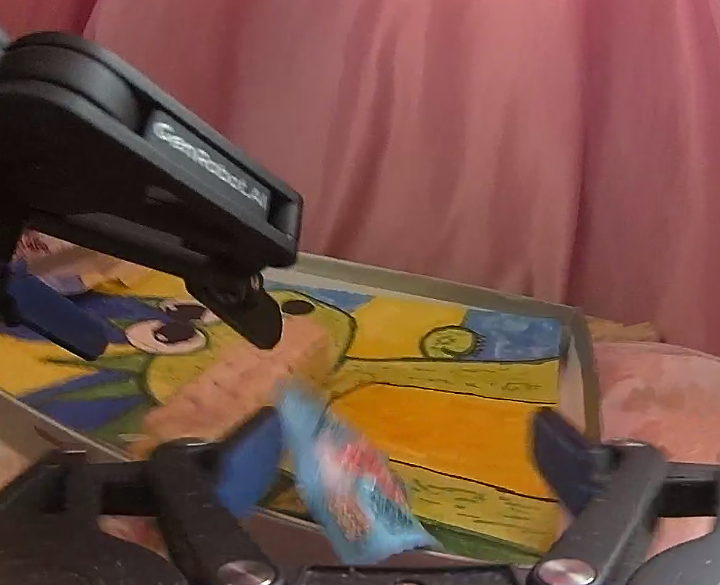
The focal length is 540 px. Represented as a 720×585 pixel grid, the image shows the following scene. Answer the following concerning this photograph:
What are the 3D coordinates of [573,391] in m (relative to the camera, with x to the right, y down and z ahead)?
(0.113, 0.053, 0.271)

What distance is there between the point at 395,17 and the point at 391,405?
0.378m

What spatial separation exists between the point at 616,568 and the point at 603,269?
480mm

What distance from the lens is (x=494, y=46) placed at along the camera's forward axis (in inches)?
17.71

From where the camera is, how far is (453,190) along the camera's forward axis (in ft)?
1.693

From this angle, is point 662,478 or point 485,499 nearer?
point 662,478

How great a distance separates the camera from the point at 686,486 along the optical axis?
7.6 centimetres

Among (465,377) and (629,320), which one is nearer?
(465,377)

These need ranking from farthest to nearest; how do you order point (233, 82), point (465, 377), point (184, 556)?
point (233, 82) > point (465, 377) > point (184, 556)

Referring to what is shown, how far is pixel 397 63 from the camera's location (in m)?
0.488

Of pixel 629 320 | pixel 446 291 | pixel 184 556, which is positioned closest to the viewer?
pixel 184 556

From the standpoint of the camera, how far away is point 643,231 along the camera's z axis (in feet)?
1.529

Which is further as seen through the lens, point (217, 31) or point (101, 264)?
point (217, 31)

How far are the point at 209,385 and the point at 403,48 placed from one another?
38.7cm

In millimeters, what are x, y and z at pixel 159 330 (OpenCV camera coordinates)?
(-128, 24, 331)

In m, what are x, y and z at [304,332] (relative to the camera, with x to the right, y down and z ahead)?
(-0.028, 0.020, 0.276)

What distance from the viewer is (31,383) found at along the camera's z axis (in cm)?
25.2

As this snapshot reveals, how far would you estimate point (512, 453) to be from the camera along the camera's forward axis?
23.9 centimetres

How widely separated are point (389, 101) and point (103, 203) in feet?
1.422

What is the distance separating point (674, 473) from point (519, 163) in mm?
436

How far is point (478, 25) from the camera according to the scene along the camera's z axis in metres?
0.450

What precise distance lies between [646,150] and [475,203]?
17.6 centimetres

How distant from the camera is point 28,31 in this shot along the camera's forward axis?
48.6 cm
